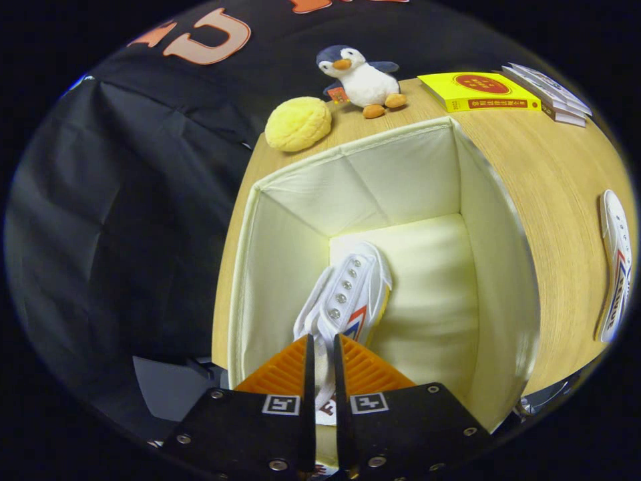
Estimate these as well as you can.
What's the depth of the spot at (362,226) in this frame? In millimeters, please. 284 millimeters
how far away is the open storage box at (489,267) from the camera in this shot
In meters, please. 0.144 meters
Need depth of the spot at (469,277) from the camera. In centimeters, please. 20.7 centimeters
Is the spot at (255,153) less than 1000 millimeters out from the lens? yes
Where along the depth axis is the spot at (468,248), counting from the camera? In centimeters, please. 21.7 centimeters
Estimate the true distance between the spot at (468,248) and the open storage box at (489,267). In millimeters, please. 81 millimeters
